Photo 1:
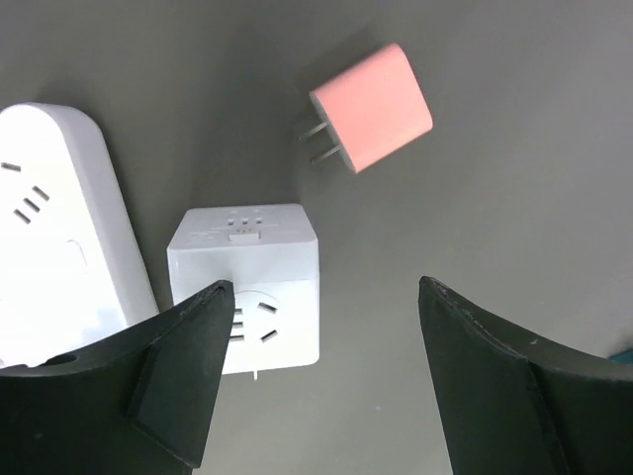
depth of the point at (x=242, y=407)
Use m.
Maybe 0.247 m.

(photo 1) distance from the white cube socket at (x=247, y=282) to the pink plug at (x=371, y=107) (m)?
Around 0.092 m.

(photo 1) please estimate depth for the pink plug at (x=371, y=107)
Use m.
About 0.169 m.

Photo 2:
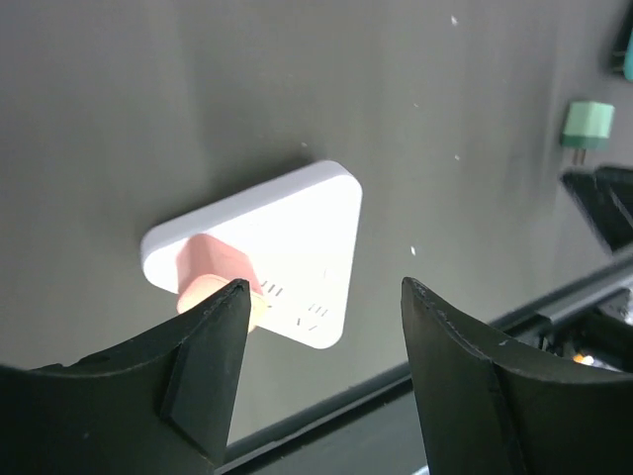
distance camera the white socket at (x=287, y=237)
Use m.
Its depth is about 0.232 m.

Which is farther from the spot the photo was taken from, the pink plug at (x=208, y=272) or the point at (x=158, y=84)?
The point at (x=158, y=84), it's more distant.

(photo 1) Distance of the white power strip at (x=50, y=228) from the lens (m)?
Estimated at 0.152 m.

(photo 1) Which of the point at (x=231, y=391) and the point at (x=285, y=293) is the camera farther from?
the point at (x=231, y=391)

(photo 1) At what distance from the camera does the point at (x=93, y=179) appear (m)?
That's 0.157 m.

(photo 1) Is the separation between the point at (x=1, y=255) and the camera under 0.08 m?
no

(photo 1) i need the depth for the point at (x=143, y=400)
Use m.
Its depth is about 0.080 m.

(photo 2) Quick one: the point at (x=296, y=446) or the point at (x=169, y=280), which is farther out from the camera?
The point at (x=296, y=446).

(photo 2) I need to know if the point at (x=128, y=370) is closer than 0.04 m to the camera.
no

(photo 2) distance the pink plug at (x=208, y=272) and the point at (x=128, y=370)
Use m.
Looks like 0.118 m.

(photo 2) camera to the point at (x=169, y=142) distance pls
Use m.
Approximately 0.224 m.

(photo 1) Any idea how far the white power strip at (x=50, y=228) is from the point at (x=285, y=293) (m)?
Roughly 0.097 m in a straight line.

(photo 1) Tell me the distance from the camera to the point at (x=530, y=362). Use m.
That's 0.069 m.

